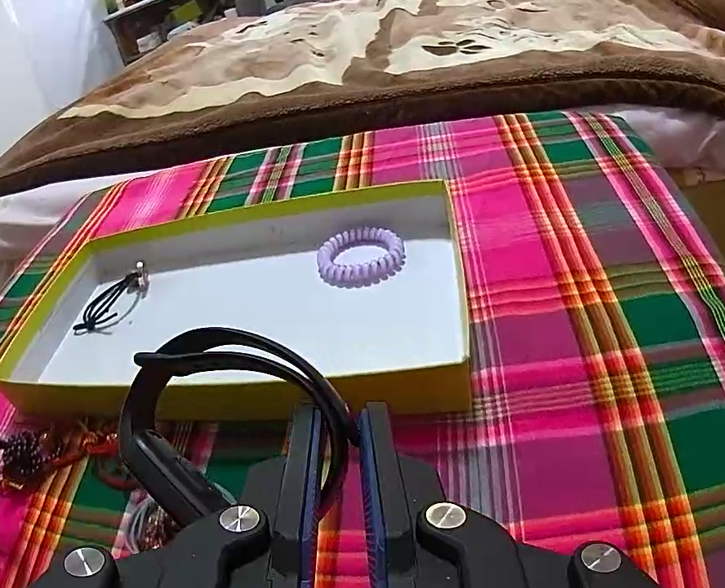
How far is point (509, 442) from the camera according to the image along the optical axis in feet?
0.656

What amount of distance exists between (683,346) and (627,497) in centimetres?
8.7

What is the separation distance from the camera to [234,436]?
23.0cm

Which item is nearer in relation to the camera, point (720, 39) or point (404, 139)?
point (404, 139)

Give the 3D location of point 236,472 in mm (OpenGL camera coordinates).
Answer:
(-57, -82, -214)

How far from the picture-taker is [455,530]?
0.072 m

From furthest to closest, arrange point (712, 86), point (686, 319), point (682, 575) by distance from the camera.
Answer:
point (712, 86) > point (686, 319) > point (682, 575)

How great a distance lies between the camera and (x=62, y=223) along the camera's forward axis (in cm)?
47.1

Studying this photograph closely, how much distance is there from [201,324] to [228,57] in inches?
40.06

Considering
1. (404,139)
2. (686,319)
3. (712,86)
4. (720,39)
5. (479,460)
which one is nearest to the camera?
(479,460)

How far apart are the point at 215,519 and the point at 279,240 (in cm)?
27.7

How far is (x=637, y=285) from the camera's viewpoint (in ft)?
0.809

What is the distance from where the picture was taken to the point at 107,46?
208.9 cm

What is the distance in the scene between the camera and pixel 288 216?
33.0cm

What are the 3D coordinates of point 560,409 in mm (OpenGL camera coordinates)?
(87, -51, -205)

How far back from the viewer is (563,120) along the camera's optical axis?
399 millimetres

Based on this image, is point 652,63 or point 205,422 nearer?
point 205,422

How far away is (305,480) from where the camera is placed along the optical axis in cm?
8.7

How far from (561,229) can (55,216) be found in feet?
2.157

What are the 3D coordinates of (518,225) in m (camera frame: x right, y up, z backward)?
(0.099, 0.043, -0.307)

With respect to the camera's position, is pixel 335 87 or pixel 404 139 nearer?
pixel 404 139

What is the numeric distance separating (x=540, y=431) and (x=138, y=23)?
9.201 feet
